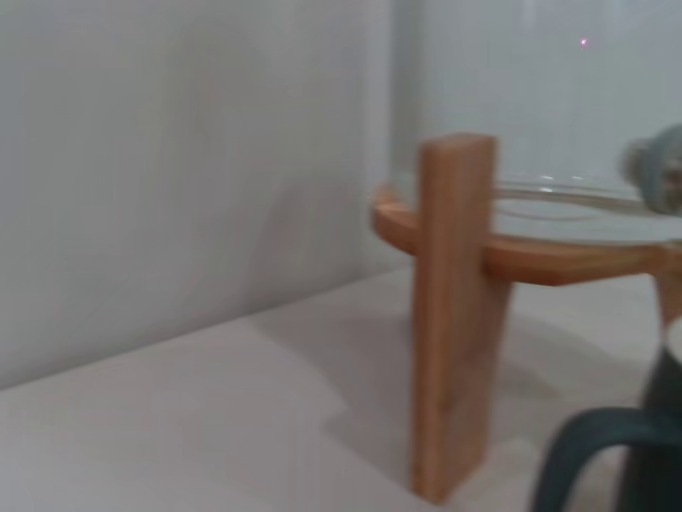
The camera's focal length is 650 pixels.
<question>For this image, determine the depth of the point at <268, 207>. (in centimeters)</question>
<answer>42.7 centimeters.</answer>
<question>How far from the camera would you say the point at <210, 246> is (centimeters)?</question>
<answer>40.6 centimeters.</answer>
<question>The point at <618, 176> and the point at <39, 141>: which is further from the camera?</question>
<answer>The point at <39, 141>.</answer>
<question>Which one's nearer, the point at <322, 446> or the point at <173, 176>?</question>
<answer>The point at <322, 446>.</answer>
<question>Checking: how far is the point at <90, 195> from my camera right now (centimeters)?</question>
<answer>34.5 centimeters.</answer>
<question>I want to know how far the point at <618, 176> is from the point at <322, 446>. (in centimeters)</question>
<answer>17.0 centimeters.</answer>
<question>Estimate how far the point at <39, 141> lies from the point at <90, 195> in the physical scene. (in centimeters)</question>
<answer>3.8 centimeters.</answer>
